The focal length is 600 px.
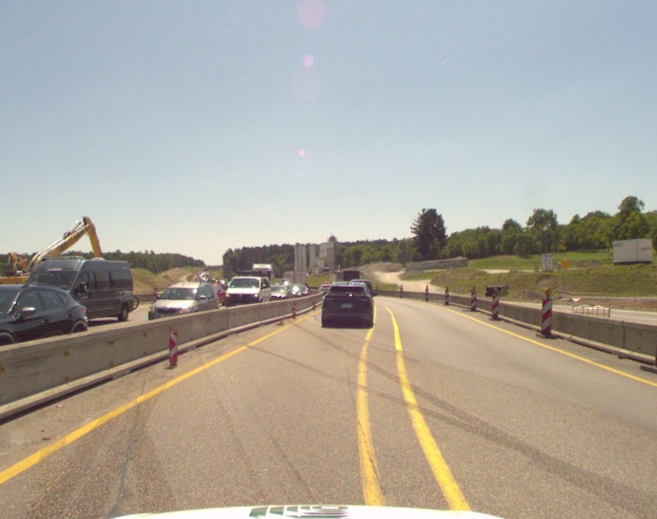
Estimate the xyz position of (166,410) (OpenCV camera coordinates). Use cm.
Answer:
(-192, 177, 695)

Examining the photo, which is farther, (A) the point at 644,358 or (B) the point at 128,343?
(A) the point at 644,358

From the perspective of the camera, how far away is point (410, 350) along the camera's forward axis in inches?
533

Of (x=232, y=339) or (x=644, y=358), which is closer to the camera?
(x=644, y=358)

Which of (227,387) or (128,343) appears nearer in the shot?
(227,387)

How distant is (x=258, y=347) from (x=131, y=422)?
25.6 feet

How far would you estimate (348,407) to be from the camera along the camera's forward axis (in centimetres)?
728

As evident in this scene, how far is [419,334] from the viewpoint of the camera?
60.2 ft

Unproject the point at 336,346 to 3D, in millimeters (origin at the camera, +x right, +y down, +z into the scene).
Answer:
(151, 2056, 14309)

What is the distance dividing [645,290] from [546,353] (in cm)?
6737

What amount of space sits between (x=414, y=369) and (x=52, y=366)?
586cm

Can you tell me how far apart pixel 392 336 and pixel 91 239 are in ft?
134

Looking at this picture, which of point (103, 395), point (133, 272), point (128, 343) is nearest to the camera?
point (103, 395)

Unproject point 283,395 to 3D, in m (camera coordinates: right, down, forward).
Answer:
(-0.63, 1.81, 8.05)

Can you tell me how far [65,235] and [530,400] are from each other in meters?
45.9

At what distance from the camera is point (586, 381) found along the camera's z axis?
9.53m

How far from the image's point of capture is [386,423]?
6.50 metres

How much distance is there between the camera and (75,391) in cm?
817

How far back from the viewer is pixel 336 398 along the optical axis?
7.86 meters

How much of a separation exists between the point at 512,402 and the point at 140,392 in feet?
16.2

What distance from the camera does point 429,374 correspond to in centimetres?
1007

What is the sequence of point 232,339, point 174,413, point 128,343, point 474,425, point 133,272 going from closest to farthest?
point 474,425, point 174,413, point 128,343, point 232,339, point 133,272

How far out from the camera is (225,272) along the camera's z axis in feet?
254
